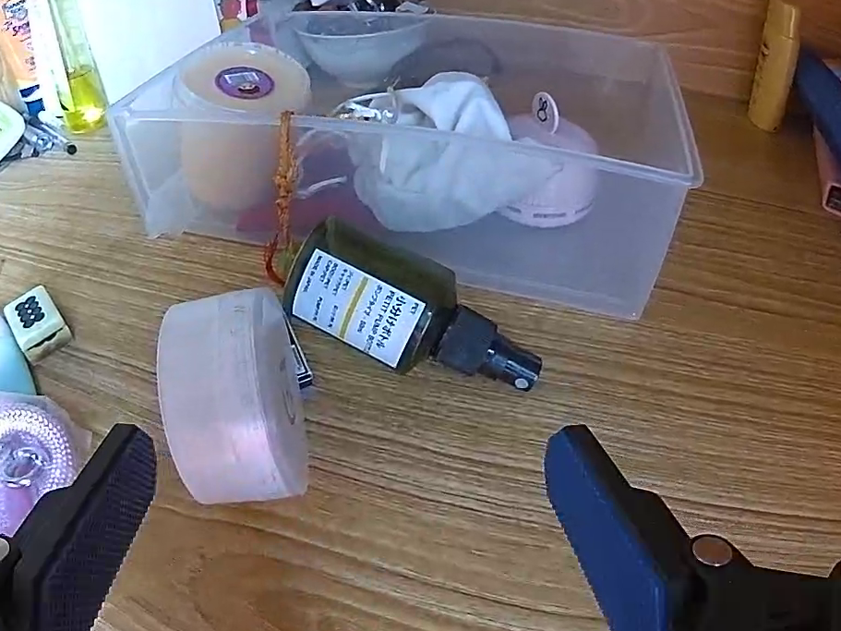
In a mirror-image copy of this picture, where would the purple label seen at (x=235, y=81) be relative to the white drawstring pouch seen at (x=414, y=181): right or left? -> Right
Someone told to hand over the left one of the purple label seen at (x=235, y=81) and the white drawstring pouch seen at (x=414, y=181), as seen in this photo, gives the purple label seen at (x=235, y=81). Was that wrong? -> No
